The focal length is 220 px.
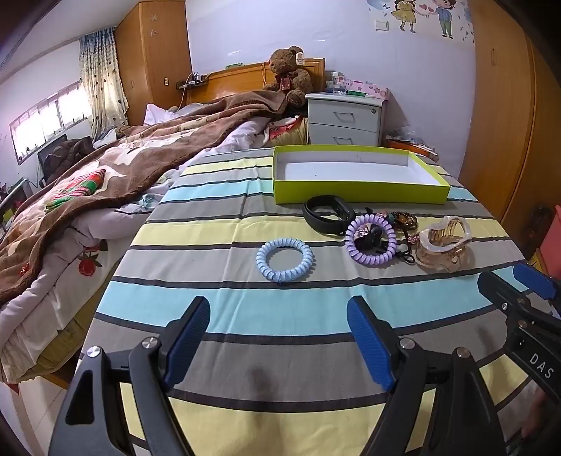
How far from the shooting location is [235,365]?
0.133m

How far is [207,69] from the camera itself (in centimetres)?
154.8

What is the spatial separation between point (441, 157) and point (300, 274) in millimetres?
1557

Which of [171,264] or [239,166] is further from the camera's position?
[239,166]

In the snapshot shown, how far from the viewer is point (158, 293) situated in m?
0.185

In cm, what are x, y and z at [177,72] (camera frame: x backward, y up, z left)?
(-150.6, 171.3, 101.6)

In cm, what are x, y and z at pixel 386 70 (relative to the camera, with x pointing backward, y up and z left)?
(-93.4, 111.3, -70.9)

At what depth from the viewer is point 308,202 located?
0.856 ft

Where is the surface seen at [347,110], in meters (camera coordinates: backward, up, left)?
(-0.889, 0.652, -0.350)

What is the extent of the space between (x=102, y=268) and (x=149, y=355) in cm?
53.8

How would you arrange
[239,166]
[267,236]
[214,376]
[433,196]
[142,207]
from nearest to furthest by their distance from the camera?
[214,376] → [267,236] → [433,196] → [239,166] → [142,207]

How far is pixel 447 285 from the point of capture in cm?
16.6

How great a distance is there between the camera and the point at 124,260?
22.1 cm

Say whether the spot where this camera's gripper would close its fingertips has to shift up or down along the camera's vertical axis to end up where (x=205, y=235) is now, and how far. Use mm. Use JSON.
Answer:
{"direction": "up", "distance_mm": 42}

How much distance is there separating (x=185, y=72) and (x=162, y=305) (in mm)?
2442

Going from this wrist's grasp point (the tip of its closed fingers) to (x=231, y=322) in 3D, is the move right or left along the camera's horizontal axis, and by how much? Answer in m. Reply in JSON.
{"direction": "left", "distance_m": 0.036}

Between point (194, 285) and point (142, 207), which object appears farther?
point (142, 207)

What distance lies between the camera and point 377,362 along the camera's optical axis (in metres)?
0.071

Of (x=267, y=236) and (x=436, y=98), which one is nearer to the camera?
(x=267, y=236)

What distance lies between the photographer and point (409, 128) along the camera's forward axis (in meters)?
1.083

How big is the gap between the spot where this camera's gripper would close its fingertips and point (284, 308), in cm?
4.4

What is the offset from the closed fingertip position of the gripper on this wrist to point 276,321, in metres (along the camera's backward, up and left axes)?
(-0.030, -0.028, 0.001)

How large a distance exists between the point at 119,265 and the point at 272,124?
1009 mm

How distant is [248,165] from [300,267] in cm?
26.7

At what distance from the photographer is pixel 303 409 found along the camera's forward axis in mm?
108

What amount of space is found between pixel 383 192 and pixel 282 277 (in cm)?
18.7

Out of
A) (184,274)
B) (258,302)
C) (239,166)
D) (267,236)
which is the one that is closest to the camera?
(258,302)
